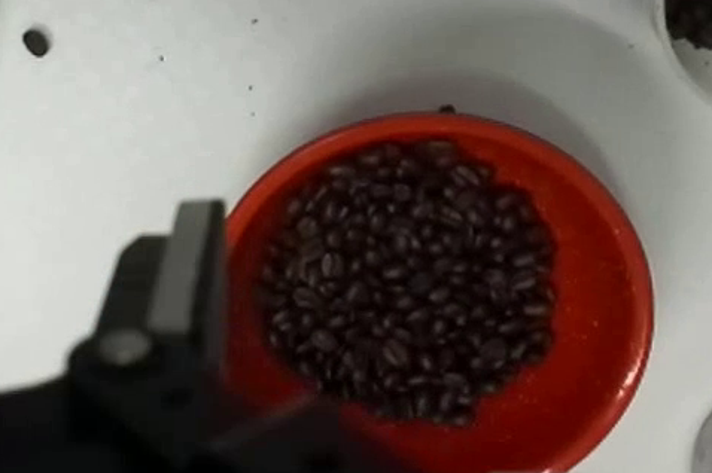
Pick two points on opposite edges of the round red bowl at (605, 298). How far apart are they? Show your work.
Real span: about 16.5 cm
Edges: (240, 203), (639, 379)
Span in the image = sqrt((639 - 240)^2 + (379 - 203)^2) = 436 px
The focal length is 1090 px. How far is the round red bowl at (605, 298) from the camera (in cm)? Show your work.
Depth = focal length * real span / span in the image = 1090 * 16.5 / 436 = 41.2 cm
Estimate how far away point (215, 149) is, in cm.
43.8
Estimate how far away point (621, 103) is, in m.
0.43
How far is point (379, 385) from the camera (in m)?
0.45
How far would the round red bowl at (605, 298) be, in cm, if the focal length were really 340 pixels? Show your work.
Depth = focal length * real span / span in the image = 340 * 16.5 / 436 = 12.9 cm
